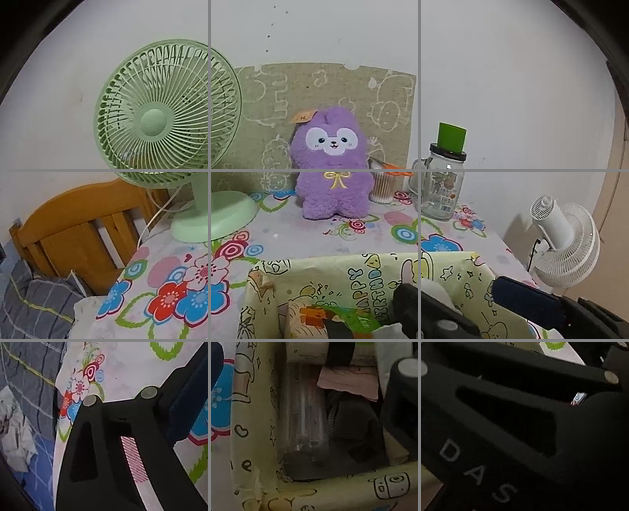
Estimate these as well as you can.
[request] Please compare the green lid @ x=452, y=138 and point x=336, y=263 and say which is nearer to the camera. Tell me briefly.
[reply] Closer: point x=336, y=263
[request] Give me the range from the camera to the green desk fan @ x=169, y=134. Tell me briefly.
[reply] About 21.3 cm.
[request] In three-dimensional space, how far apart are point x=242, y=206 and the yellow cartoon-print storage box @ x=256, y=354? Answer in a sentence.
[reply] It comes to 34.6 cm.
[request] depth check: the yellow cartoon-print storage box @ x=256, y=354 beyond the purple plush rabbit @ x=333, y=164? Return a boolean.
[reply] False
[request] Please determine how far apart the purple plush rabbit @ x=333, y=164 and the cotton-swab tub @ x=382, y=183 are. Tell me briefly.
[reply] About 11.9 cm.
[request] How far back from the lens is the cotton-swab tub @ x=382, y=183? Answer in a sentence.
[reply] Its depth is about 43.2 cm.
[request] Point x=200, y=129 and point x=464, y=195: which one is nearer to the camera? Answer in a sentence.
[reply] That would be point x=200, y=129.
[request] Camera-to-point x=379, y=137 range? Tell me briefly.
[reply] 44.3 cm or so.
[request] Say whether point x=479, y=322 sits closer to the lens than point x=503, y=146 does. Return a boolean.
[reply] True
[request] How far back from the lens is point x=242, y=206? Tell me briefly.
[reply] Around 41.3 cm.
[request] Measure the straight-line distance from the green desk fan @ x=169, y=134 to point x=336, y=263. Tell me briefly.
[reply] 25.2 cm or so.
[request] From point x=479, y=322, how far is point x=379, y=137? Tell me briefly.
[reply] Close to 42.9 cm.
